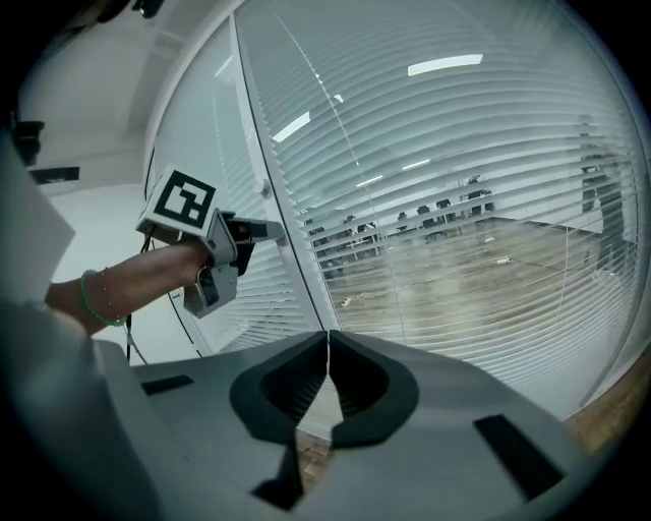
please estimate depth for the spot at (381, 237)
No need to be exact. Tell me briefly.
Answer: 23 centimetres.
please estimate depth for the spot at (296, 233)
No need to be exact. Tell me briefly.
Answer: 28 centimetres.
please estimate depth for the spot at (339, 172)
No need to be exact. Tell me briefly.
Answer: 23 centimetres.
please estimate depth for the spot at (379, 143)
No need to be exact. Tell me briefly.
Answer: 19 centimetres.
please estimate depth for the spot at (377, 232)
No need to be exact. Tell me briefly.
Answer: 23 centimetres.
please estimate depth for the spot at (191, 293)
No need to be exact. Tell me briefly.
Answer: 15 centimetres.
